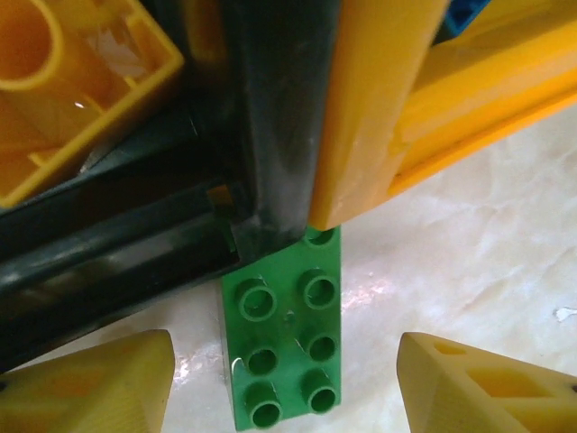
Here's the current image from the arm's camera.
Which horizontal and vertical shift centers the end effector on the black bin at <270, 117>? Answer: left 0.2 centimetres; up 6.5 centimetres
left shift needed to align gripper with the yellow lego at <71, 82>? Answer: yes
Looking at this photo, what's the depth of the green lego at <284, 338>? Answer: 9.2 centimetres
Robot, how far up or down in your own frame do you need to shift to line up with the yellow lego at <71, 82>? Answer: up 6.8 centimetres
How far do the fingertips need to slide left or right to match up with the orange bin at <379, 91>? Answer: right 1.0 centimetres
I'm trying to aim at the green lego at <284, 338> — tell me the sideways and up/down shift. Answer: left 0.0 centimetres; up 0.4 centimetres
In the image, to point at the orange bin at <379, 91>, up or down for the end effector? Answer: up
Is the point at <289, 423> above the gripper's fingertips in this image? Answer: no
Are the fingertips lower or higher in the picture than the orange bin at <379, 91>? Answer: lower
